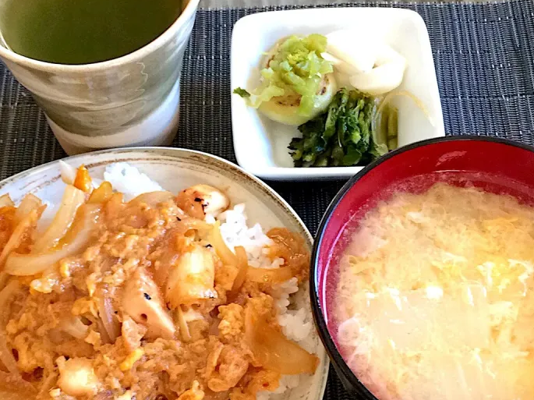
Which of these two is further from the camera: the surface at <184, 254>, the pickled cabbage at pixel <292, 72>? Reply in plain English. The pickled cabbage at pixel <292, 72> is further away.
Which is nearest the camera out of the surface at <138, 316> and the square white dish at pixel <275, 136>? Reply in plain English. Going with the surface at <138, 316>.
Less than 700 millimetres between the lens and the surface at <118, 316>? Answer yes or no. Yes
